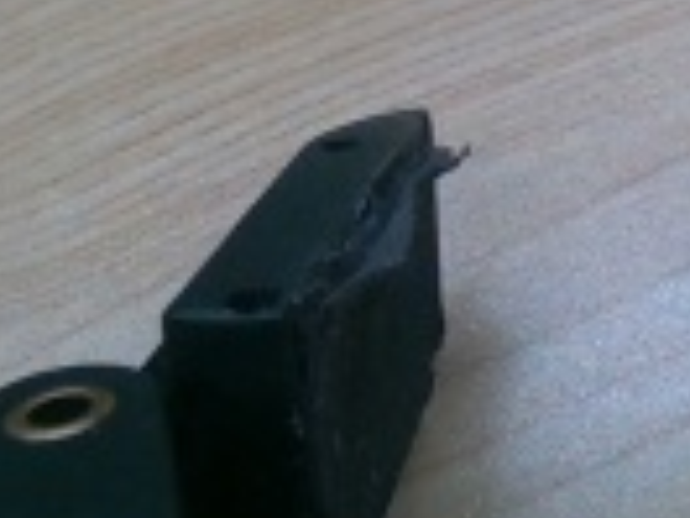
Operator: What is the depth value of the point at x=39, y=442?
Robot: about 6.6 cm
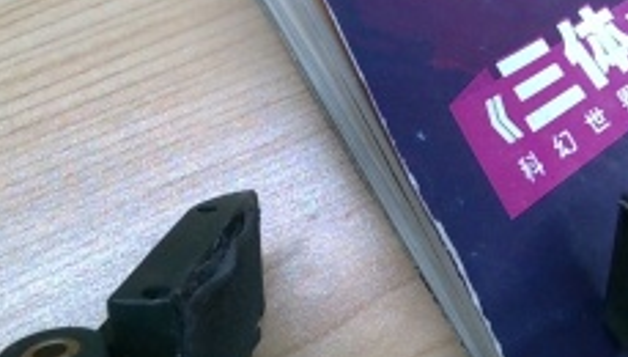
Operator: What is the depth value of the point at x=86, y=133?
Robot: about 12.1 cm
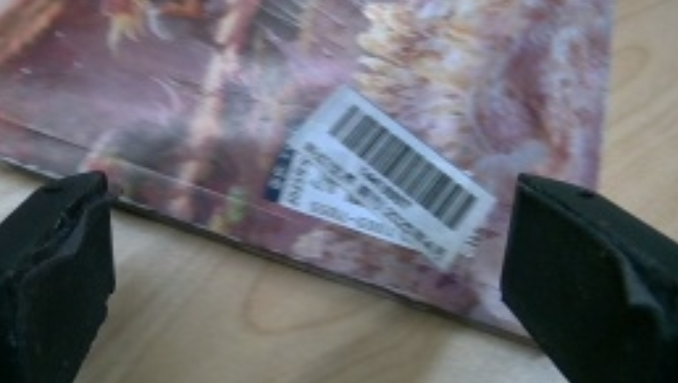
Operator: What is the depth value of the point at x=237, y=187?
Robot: about 11.2 cm
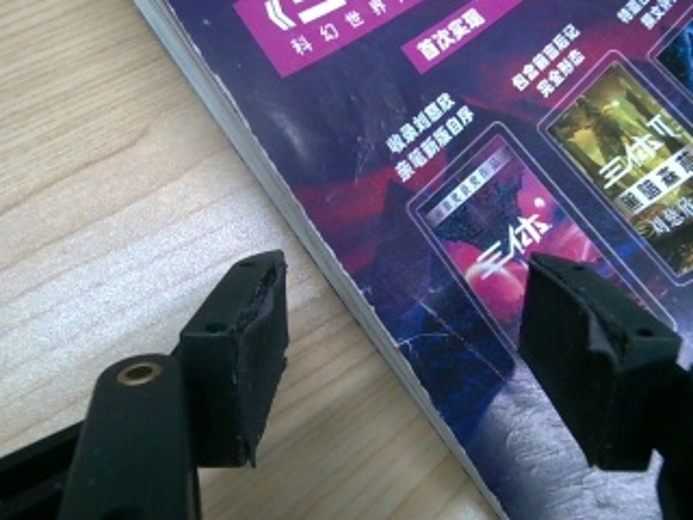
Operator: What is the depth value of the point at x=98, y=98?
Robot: about 12.8 cm
